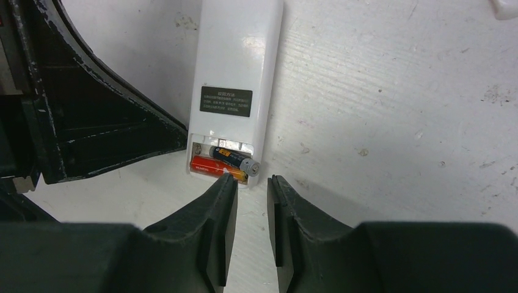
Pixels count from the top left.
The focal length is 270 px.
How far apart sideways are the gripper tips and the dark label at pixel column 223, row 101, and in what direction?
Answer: Left: 1.9 cm.
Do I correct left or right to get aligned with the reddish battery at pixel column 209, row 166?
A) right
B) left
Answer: B
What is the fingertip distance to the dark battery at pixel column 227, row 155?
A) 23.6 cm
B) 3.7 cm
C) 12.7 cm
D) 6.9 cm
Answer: B
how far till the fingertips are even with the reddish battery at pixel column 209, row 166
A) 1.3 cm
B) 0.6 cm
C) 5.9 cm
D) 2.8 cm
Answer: D
